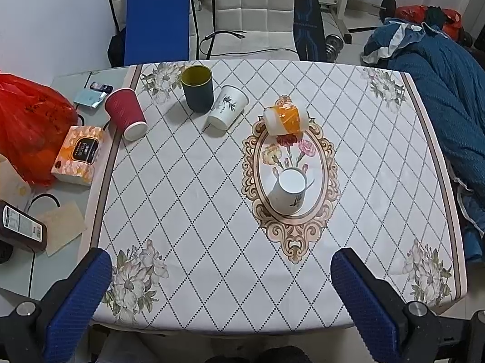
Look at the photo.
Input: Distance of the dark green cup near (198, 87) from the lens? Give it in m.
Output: About 0.596 m from the camera.
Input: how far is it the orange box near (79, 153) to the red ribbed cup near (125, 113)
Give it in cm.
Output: roughly 14.3 cm
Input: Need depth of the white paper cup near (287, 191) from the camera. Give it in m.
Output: About 0.482 m.
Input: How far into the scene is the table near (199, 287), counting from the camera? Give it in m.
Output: Looks like 0.494 m.
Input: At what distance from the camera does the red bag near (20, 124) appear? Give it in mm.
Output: 520 mm.
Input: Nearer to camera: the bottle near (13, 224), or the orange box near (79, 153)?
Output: The closer one is the bottle.
